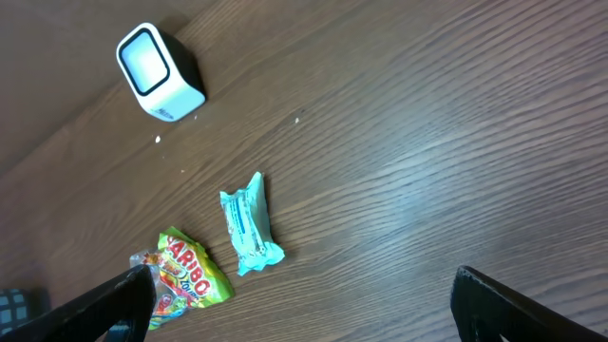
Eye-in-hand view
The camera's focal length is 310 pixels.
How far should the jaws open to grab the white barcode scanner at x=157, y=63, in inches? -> It's about 4.2 in across.
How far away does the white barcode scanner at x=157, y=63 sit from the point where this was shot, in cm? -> Around 45.3 cm.
